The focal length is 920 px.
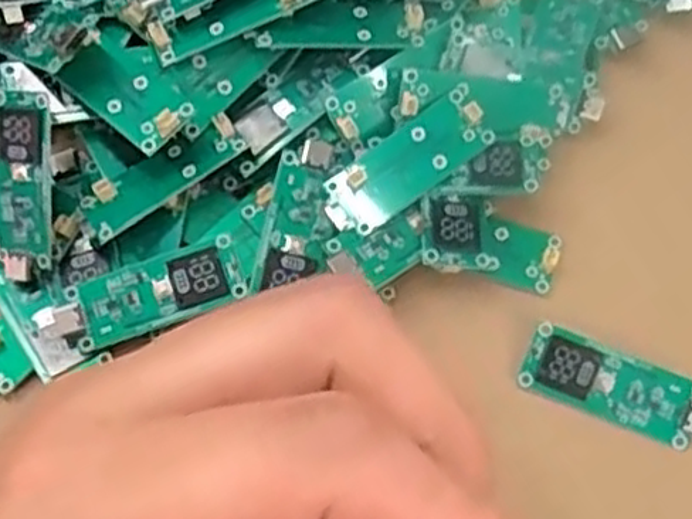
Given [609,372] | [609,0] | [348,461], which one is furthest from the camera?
[609,0]

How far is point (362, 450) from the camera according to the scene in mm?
119

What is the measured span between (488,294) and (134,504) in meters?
0.157

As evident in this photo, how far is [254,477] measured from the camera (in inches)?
4.66

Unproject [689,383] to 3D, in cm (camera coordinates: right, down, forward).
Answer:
(9.2, 3.3, 24.4)

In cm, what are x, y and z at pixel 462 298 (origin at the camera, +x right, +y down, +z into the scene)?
(3.3, 1.1, 25.8)

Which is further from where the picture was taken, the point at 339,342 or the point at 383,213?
the point at 383,213

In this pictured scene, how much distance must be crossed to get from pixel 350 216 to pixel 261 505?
144mm

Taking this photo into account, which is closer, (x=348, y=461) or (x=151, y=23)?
(x=348, y=461)

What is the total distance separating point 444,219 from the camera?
0.255 metres

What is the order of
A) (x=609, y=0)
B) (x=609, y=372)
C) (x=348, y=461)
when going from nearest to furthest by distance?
(x=348, y=461) → (x=609, y=372) → (x=609, y=0)

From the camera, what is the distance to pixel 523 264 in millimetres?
262

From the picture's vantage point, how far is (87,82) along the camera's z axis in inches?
10.22

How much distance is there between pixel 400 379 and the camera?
0.439ft

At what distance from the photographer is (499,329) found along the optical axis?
0.844ft

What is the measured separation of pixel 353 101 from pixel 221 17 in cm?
4.4

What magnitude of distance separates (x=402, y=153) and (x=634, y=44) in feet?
0.292

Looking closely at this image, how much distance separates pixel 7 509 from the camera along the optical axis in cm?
12.3

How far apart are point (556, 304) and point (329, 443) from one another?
0.156 meters

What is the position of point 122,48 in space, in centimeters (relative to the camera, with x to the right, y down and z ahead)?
(-6.4, -6.1, 26.6)

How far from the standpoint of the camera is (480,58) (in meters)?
0.265

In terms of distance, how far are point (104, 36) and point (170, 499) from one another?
0.585 feet

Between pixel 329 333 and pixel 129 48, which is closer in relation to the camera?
pixel 329 333
